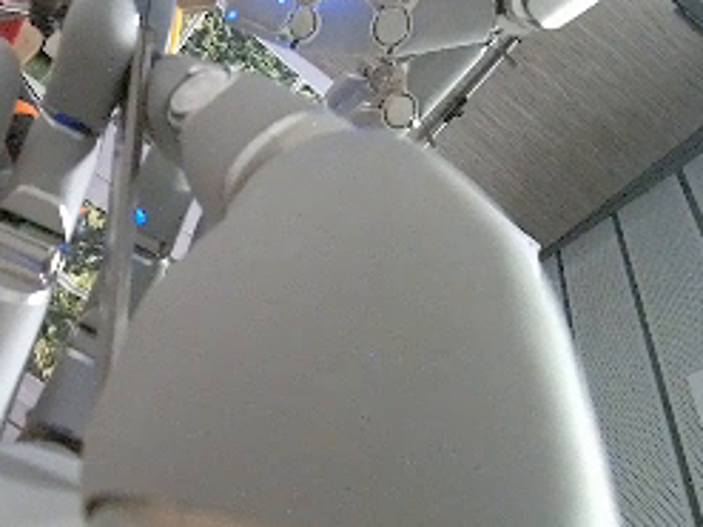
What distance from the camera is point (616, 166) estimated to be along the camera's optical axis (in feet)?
7.694

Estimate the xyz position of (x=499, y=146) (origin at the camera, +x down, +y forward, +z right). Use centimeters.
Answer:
(-34.0, 230.0, 42.5)

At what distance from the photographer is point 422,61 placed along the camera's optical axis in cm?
27.5

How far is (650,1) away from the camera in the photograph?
81.47 inches

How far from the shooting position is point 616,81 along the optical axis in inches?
86.06

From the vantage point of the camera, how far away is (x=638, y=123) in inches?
89.15

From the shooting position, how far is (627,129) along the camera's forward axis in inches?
89.52

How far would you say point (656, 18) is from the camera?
2.095 metres

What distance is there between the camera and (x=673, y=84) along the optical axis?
2.196 meters

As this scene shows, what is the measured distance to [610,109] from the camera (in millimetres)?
2235

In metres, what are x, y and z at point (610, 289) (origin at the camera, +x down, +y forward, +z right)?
(0.077, 2.222, 0.708)

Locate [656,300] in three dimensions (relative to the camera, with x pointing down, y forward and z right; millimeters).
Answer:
(99, 2068, 764)

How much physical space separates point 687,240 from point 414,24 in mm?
2055
